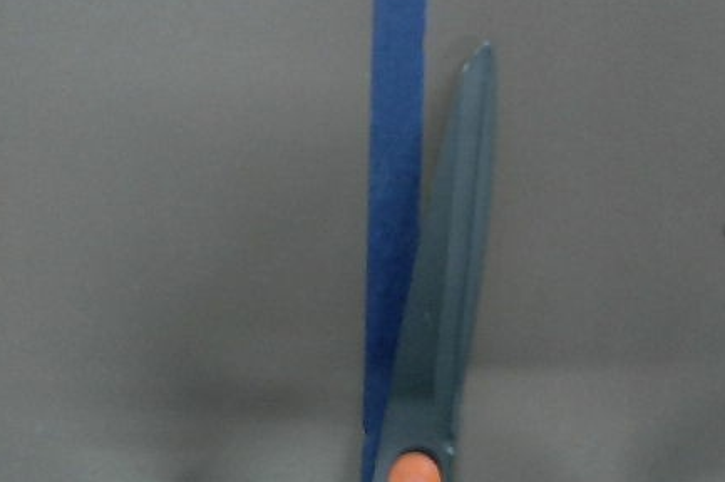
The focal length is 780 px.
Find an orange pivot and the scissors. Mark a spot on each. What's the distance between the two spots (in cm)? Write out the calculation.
Orange pivot: at (412, 479), depth: about 14.4 cm
Scissors: at (439, 317), depth: about 14.5 cm
Difference across the image: about 3.1 cm
Depth difference = 14.5 - 14.4 = 0.1 cm
Total distance = sqrt(difference across the image^2 + depth difference^2) = sqrt(3.1^2 + 0.1^2) = 3.1 cm
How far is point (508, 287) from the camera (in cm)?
15.0
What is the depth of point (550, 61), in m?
0.146
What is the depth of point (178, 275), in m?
0.149
